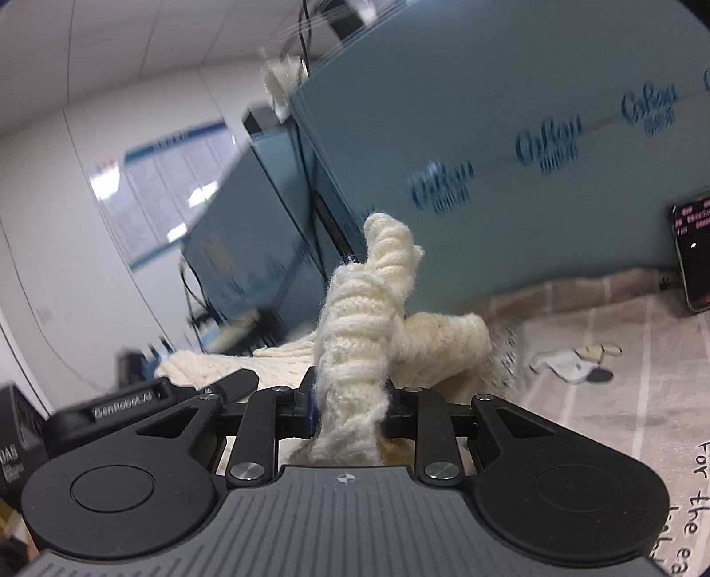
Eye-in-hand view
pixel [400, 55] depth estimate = 18.7 cm
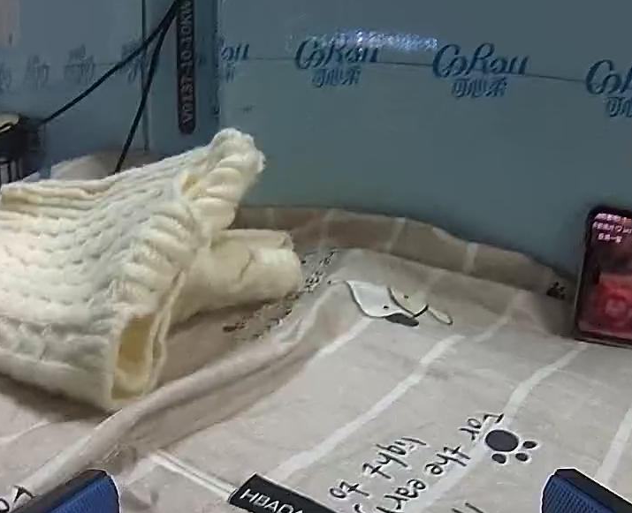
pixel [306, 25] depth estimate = 38.8 cm
